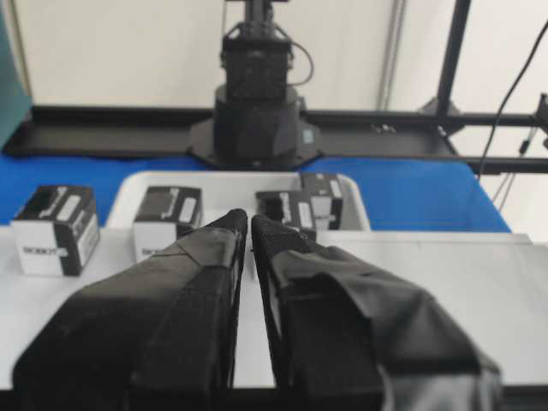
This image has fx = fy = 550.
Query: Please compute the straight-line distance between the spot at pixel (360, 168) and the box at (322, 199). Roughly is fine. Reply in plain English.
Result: Approximately 180 mm.
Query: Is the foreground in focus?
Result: The image is slightly soft overall, but the gripper fingers are clear enough to make out.
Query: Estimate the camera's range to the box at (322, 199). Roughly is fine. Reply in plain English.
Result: Its depth is about 647 mm.
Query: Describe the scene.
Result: Two dark gripper fingers reach over a white surface toward several small black and white boxes, some of them in a white tray. Behind them is a blue surface, and a black robotic-looking column stands on a dark frame. The background is pale, with a few cables visible.
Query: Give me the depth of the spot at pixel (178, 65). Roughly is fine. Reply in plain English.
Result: Maybe 1566 mm.
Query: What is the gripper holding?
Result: Nothing visible
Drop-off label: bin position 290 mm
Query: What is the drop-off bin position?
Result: The bin position is 290 mm.
